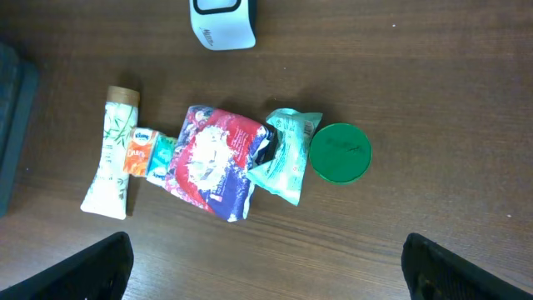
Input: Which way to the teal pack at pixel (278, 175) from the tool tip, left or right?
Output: right
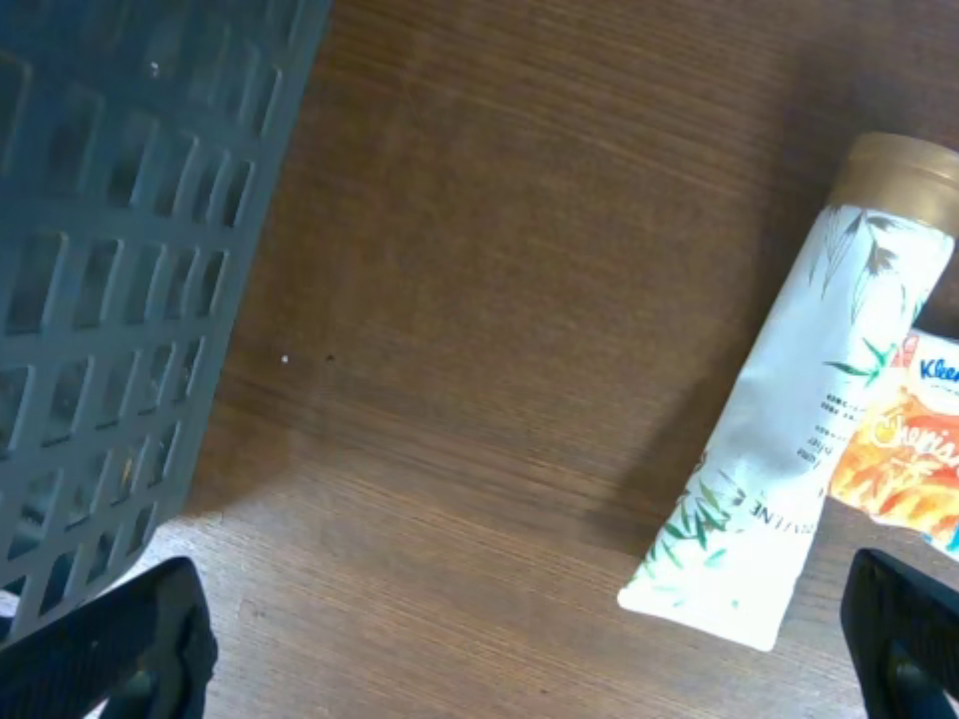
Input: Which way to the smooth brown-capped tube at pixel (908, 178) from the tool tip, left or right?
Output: right
